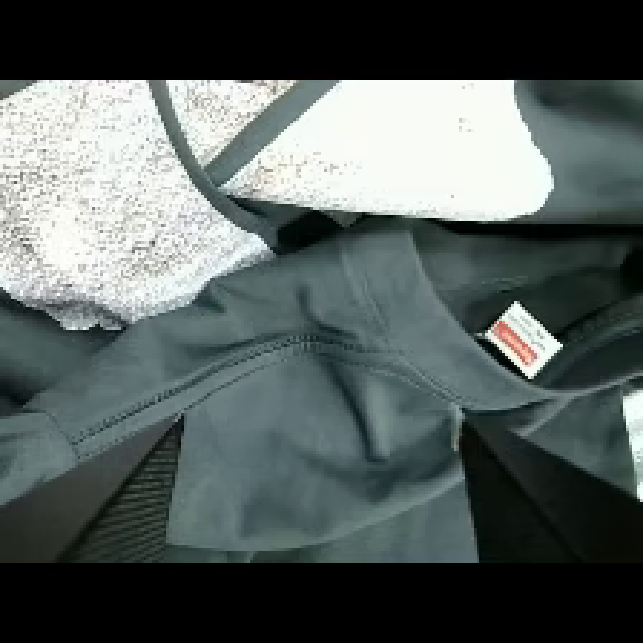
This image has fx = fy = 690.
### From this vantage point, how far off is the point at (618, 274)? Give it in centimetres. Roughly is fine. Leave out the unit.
31

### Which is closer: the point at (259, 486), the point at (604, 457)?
point at (259, 486)

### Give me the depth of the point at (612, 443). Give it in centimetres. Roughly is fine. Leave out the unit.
33

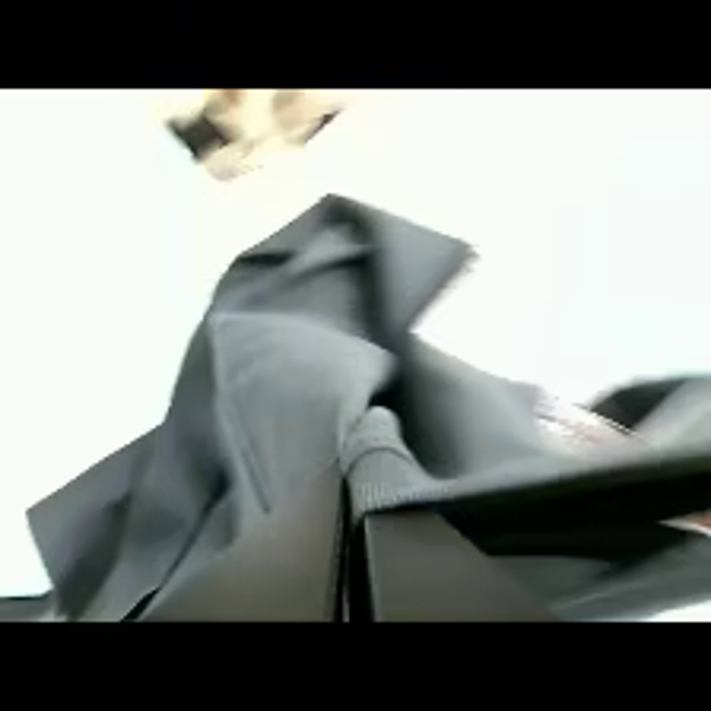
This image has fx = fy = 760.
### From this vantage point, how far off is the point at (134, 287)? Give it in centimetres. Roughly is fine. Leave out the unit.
41

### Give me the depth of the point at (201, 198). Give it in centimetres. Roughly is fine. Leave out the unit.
42

